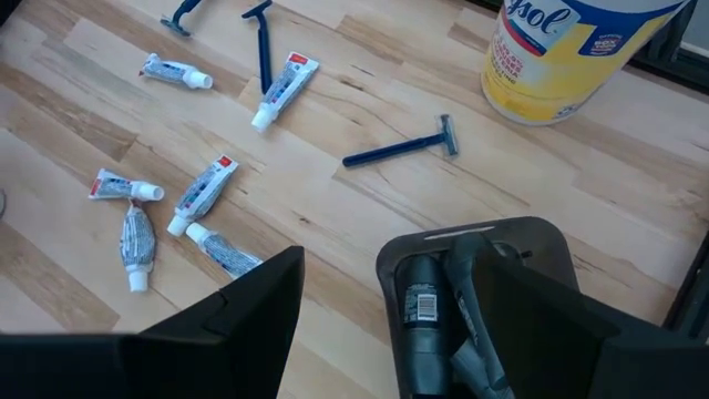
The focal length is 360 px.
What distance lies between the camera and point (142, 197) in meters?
0.383

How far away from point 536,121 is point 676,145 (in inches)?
5.09

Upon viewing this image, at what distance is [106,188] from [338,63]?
0.968ft

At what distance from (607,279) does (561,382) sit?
1.024 feet

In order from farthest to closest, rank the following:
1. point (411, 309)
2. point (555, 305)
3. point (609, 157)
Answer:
point (609, 157)
point (411, 309)
point (555, 305)

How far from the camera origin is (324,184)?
0.375 m

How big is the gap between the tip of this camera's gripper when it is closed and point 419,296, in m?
0.190

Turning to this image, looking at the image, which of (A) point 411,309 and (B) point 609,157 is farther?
(B) point 609,157

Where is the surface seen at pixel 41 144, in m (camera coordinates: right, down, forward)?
(-0.390, -0.071, 0.443)

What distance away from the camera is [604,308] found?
69 mm

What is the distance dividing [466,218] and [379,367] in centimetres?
16.1

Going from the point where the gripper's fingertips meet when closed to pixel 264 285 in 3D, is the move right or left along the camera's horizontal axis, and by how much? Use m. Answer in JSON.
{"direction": "left", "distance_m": 0.030}

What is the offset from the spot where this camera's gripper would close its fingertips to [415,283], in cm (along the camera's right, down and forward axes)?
(3.9, 4.7, 18.0)

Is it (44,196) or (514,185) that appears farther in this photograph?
(44,196)

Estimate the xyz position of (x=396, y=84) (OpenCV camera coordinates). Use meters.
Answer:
(0.045, -0.126, 0.388)

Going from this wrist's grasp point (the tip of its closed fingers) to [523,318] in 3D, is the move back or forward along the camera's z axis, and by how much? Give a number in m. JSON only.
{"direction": "back", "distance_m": 0.030}

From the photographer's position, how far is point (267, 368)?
77mm

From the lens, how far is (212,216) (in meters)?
0.386

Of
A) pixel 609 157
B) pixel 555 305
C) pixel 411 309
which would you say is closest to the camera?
pixel 555 305

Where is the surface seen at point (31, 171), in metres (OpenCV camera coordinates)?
(-0.396, -0.037, 0.436)

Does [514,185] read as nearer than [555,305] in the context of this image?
No

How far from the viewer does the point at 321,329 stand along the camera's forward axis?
343 mm

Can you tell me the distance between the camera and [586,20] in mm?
214

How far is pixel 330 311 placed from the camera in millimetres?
345

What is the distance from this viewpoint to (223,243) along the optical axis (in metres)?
0.362

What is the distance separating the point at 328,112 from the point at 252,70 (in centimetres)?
11.1

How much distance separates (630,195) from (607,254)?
60mm
